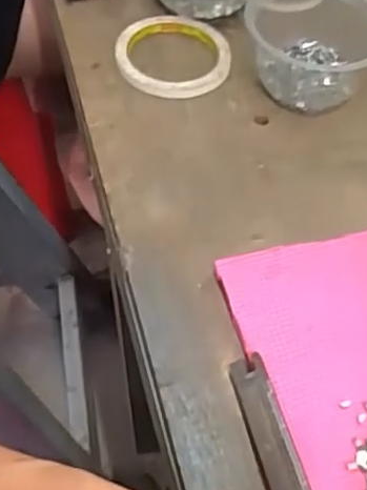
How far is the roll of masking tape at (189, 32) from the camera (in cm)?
55.1
